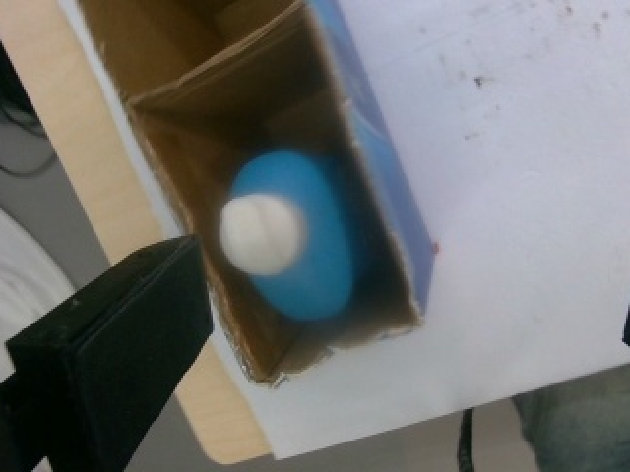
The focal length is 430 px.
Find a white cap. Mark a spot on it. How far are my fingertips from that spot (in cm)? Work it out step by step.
Where the fingertips would meet: pixel (410, 264), depth ≈ 11.4 cm
White cap: pixel (262, 221), depth ≈ 16.5 cm
Ahead = object depth − fingertip depth = 16.5 − 11.4 = 5.1 cm
Right of the fingertips ≈ -5.3 cm
Down from the fingertips ≈ -1.3 cm
Total distance = √(ahead² + right² + down²) = √(5.1² + (-5.3)² + (-1.3)²) = 7.5 cm
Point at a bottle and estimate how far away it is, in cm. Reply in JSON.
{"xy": [292, 223], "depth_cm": 17.1}
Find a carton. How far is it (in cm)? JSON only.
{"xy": [237, 73], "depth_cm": 21.7}
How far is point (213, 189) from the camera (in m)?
0.24
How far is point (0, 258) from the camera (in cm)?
120.5
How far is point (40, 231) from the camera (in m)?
1.21
